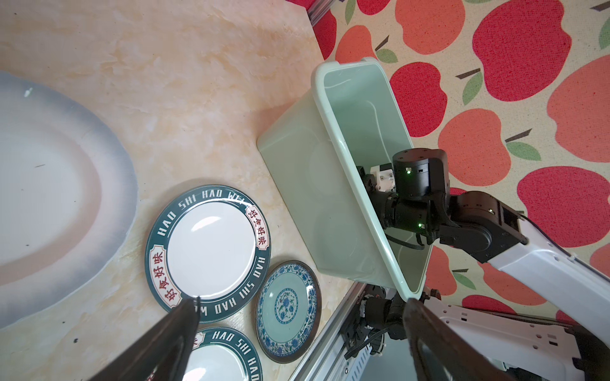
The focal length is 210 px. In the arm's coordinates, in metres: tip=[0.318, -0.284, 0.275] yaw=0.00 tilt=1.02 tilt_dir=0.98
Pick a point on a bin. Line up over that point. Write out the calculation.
Bin: pixel (296, 184)
Going straight down, the gripper lands at: (168, 278)
Error right in the image ≈ 0.170 m
Error up in the image ≈ 0.144 m
Image right, in the arm's axes = (cos(yaw), sin(yaw)) = (cos(0.00), sin(0.00)) = (1.000, 0.000)
Image up, in the arm's axes = (-sin(yaw), cos(yaw)) = (0.000, 1.000)
Move = error right * image right + error up * image up = 0.170 * (1.000, 0.000) + 0.144 * (0.000, 1.000) = (0.170, 0.144) m
Target = tip + move = (0.318, -0.284) + (0.170, 0.144) = (0.488, -0.140) m
Length of the move = sqrt(0.170^2 + 0.144^2) = 0.223 m
Lined up before moving (within 0.02 m)? 0.223 >= 0.02, so no
